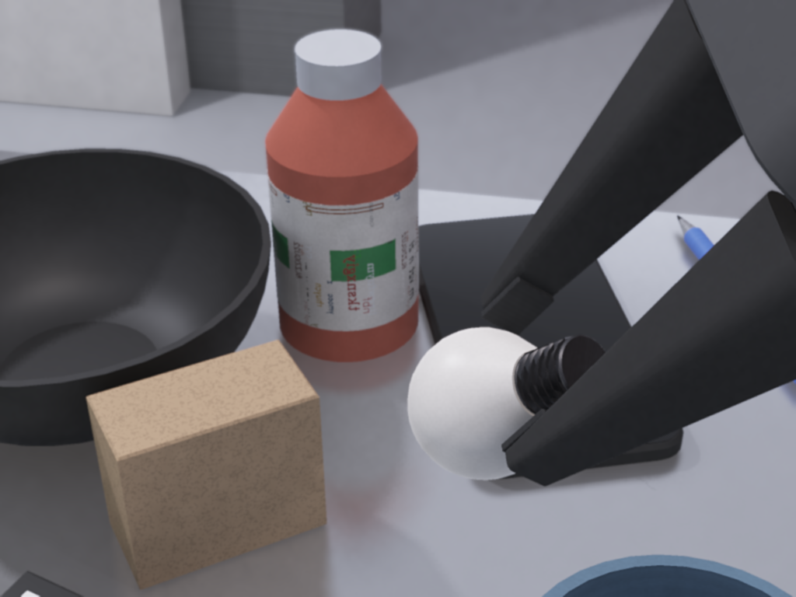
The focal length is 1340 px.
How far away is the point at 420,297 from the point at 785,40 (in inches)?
12.05

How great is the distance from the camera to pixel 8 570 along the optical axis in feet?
1.402

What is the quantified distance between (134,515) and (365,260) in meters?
0.135

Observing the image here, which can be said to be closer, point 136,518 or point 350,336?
point 136,518

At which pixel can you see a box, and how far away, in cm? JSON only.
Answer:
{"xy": [210, 461], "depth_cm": 40.4}

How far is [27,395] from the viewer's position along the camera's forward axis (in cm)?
41.6

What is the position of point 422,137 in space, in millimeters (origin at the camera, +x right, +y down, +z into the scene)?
(40, -264, 2202)

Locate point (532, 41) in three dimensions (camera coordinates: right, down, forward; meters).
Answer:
(0.252, -0.480, 2.504)

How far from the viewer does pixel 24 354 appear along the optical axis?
0.513 meters

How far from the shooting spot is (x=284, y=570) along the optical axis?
42.6 centimetres

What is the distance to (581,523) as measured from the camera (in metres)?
0.441

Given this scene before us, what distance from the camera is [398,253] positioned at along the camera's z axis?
495mm

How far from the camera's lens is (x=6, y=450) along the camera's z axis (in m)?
0.474

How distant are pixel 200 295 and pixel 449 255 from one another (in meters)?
0.106

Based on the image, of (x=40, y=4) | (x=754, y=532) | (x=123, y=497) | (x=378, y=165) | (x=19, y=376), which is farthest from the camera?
(x=40, y=4)

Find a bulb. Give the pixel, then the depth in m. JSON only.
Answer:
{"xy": [488, 394], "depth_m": 0.319}

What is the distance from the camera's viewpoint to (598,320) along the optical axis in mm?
519

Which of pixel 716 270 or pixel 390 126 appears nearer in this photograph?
pixel 716 270

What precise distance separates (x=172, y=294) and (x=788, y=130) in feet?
1.090
